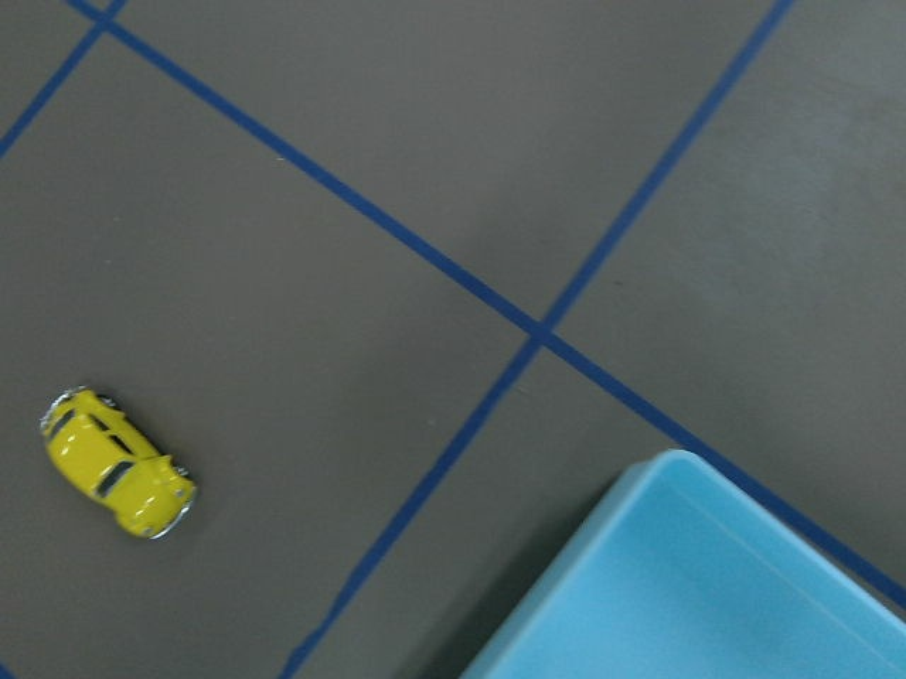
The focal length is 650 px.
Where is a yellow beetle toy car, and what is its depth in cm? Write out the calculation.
Location: (95, 446)
Endpoints: (52, 403), (176, 522)
Size in pixels = √((176 − 52)² + (522 − 403)²) = 172 px
Real size ≈ 12.0 cm
Distance = focal length × real size ÷ size in pixels = 650 × 12.0 ÷ 172 = 45.3 cm
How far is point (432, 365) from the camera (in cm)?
43.7
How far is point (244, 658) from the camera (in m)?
0.42
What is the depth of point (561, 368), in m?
0.43
